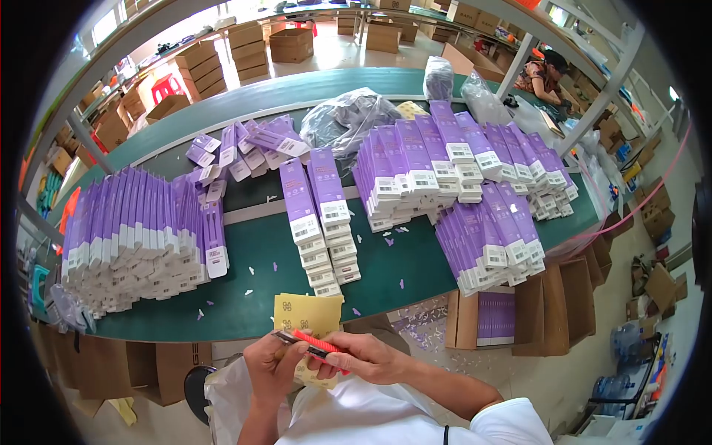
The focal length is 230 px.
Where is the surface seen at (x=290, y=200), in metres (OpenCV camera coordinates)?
(-0.148, -0.065, 0.433)

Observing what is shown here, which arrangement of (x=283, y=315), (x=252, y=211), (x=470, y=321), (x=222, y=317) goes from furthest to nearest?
(x=470, y=321)
(x=252, y=211)
(x=222, y=317)
(x=283, y=315)

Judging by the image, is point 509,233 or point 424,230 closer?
point 509,233

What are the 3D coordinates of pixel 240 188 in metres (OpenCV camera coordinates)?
(-0.352, -0.128, 0.566)

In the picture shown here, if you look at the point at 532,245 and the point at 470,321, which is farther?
the point at 470,321

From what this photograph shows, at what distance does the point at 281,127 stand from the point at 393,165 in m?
0.394

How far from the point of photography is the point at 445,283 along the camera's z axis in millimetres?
518

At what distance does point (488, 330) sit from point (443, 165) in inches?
43.08

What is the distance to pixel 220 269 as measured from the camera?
0.448 meters

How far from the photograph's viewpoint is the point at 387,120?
65.0 cm

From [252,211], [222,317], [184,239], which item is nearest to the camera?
[184,239]

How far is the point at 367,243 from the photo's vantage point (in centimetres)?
54.5

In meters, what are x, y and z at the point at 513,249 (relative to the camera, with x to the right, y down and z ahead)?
(0.305, 0.034, 0.393)

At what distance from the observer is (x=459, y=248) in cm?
48.9

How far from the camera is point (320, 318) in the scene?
0.335 m

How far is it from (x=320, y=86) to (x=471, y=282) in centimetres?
90.7

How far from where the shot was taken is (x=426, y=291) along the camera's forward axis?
1.662ft

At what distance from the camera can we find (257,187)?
1.891 ft

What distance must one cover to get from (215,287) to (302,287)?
0.229 metres

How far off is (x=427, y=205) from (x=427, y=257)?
5.03 inches

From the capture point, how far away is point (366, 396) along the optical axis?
1.214 feet

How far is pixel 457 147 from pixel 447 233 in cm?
20.6

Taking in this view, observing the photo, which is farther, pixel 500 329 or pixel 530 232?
pixel 500 329
